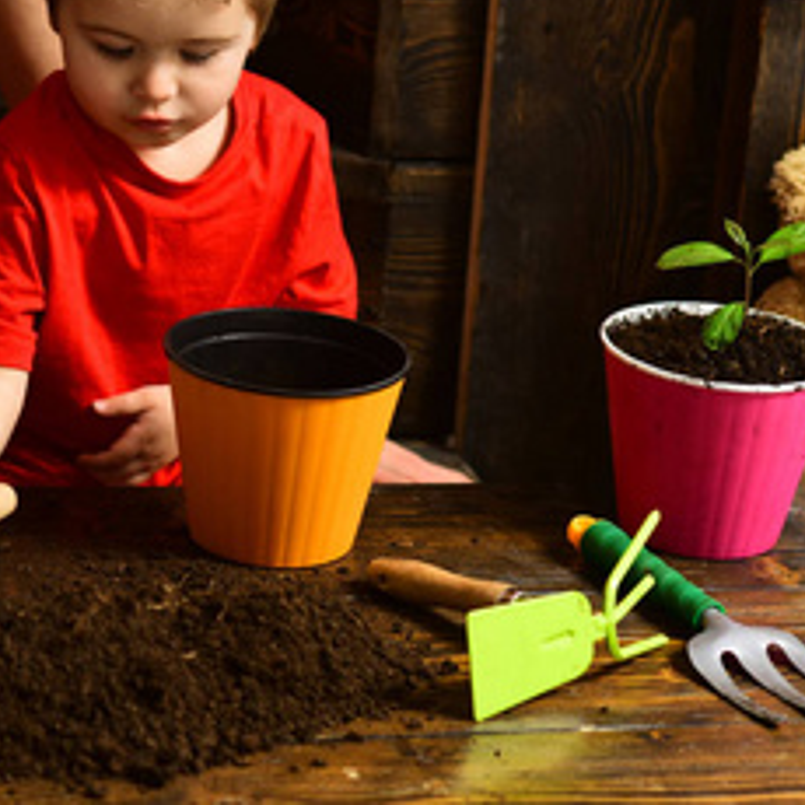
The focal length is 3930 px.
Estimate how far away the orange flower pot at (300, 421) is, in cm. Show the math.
Opposite edges: (286, 309), (286, 568)
True span ~ 14.3 cm
Span in pixels = 568 - 309 = 259 px
Depth = focal length * true span / span in pixels = 3930 * 14.3 / 259 = 217.0 cm
